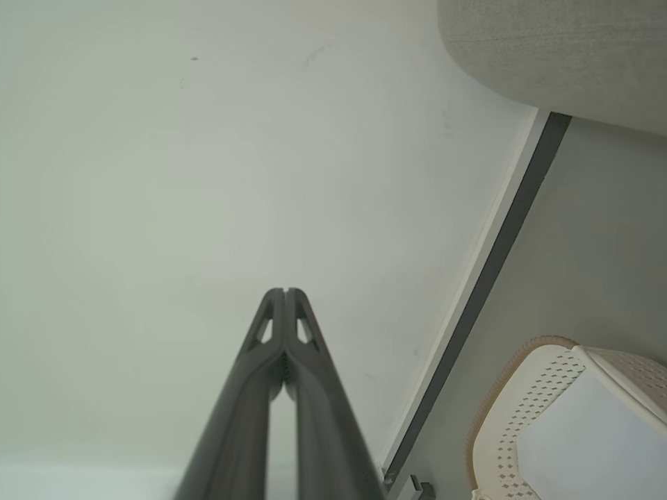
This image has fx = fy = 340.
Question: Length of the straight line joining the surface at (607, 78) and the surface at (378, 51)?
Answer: 0.348 meters

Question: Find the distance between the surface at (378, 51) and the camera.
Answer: 0.509 meters

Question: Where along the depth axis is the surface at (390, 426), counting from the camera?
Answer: 0.931 meters

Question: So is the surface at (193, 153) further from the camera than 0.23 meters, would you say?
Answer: yes

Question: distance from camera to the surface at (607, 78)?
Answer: 0.228 meters

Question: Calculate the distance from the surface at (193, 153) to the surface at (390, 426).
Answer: 0.852 meters

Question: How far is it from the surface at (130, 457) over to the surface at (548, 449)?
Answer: 0.974 meters

